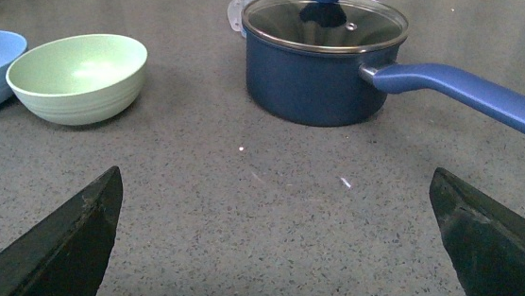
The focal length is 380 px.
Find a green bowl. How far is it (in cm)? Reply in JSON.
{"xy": [76, 80], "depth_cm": 43.6}
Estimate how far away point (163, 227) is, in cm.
27.7
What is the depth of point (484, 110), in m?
0.249
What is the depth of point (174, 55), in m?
0.533
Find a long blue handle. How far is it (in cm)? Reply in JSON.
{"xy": [516, 111], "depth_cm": 23.5}
